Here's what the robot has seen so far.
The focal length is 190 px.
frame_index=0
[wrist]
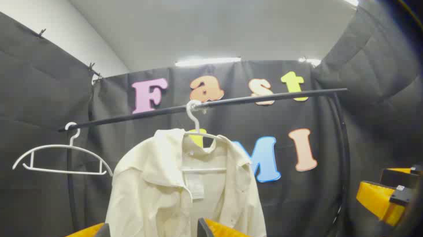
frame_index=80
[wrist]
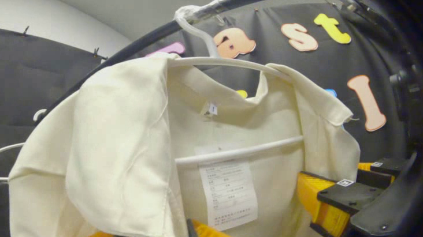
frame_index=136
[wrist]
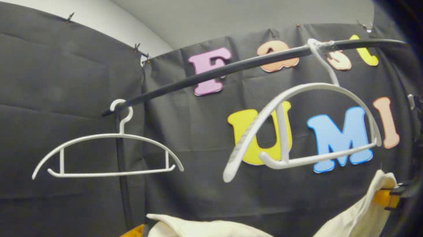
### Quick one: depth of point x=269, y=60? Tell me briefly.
The distance from the camera to point x=269, y=60 is 0.3 m.

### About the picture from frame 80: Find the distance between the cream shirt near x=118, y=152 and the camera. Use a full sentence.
The distance from the camera to the cream shirt near x=118, y=152 comes out to 0.1 m.

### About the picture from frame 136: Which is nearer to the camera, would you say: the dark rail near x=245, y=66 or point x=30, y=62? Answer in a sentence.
Of the dark rail near x=245, y=66 and point x=30, y=62, nearest the camera position is the dark rail near x=245, y=66.

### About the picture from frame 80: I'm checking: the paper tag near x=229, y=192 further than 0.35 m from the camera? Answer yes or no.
No.

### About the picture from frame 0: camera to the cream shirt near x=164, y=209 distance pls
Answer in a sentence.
Looking through the camera, the cream shirt near x=164, y=209 is about 0.3 m away.

